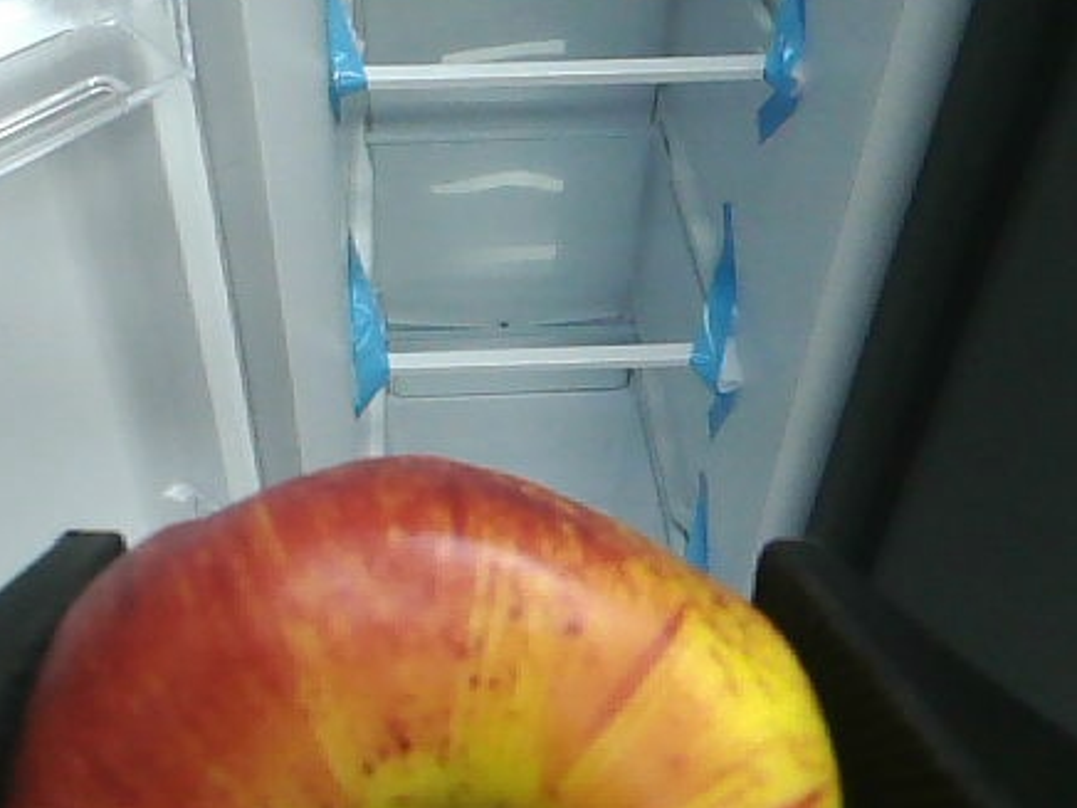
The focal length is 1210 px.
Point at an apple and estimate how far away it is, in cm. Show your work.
Position in the image: (426, 754)
Edges: (33, 704), (816, 704)
Span in pixels = 816 - 33 = 783 px
Physical span ~ 6.0 cm
Depth = focal length * physical span / span in pixels = 1210 * 6.0 / 783 = 9.3 cm
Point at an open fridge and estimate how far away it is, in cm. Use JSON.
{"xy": [512, 235], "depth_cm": 128.8}
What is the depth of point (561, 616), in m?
0.090
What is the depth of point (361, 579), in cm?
9.0
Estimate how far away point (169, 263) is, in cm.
53.5
